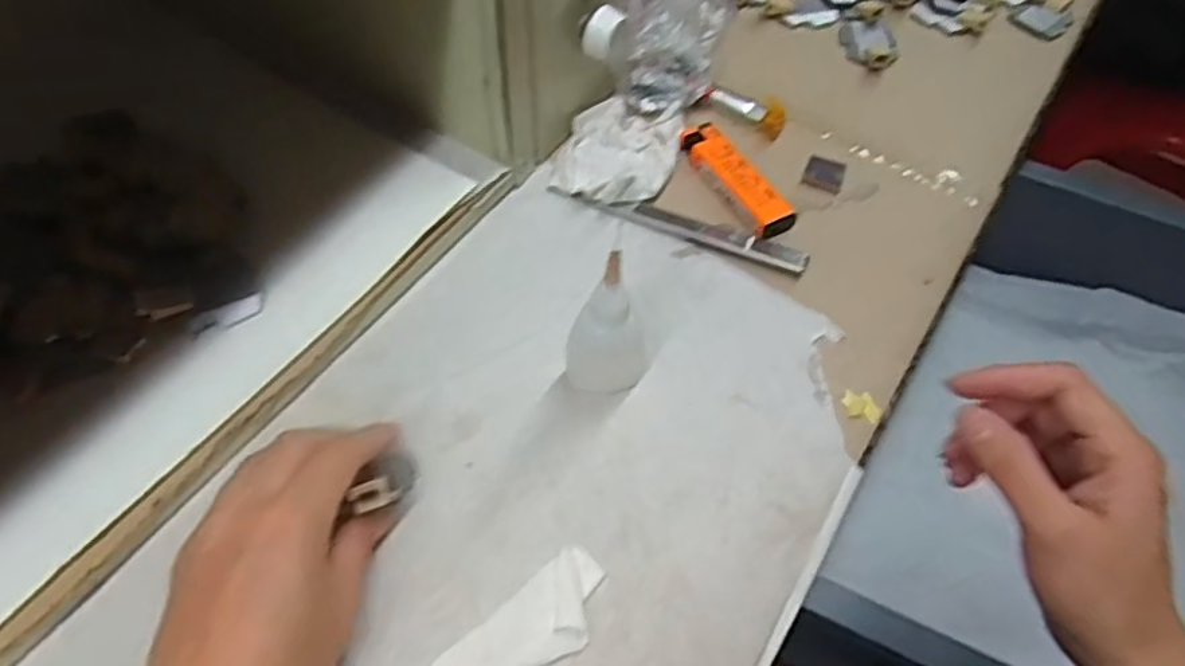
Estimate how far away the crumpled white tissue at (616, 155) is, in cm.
45.1
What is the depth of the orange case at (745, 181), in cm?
44.5
